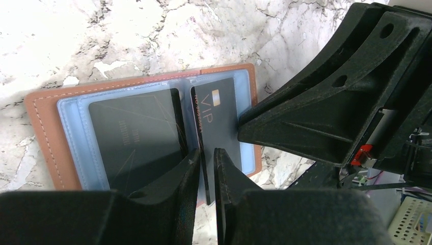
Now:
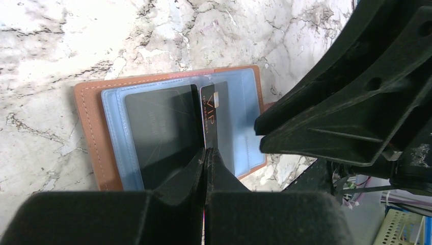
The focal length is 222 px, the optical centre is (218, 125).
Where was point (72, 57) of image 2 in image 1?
[8, 83]
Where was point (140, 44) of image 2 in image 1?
[96, 57]
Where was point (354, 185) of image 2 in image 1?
[365, 179]
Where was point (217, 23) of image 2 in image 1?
[194, 20]
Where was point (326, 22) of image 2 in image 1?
[335, 1]
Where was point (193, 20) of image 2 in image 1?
[162, 20]
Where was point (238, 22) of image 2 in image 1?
[221, 16]
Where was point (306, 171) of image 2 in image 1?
[309, 170]
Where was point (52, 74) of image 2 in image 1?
out of view
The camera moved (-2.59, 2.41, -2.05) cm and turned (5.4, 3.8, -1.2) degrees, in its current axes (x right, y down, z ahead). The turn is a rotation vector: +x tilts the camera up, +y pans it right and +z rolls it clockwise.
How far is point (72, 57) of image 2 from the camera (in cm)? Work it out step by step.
In image 1: (8, 83)
Lens distortion: small
With the camera's turn undone = (8, 83) rotated by (-5.4, -3.8, 1.2) degrees = (-18, 97)
Shift in x = -18 - 72 = -90 px
Pixels from centre = -18 - 218 = -236 px
Depth = (focal length · move right - pixels from centre · move ahead) / shift = (222 · (-2.59) - (-236) · (-2.05)) / (-90) = (-574.98 - 483.8) / (-90) = -1058.78 / (-90) = 11.8 cm
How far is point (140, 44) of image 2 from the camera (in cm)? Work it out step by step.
In image 1: (96, 57)
Lens distortion: small
With the camera's turn undone = (96, 57) rotated by (-5.4, -3.8, 1.2) degrees = (81, 74)
Shift in x = 81 - 140 = -59 px
Pixels from centre = 81 - 218 = -137 px
Depth = (focal length · move right - pixels from centre · move ahead) / shift = (222 · (-2.59) - (-137) · (-2.05)) / (-59) = (-574.98 - 280.85) / (-59) = -855.83 / (-59) = 14.5 cm
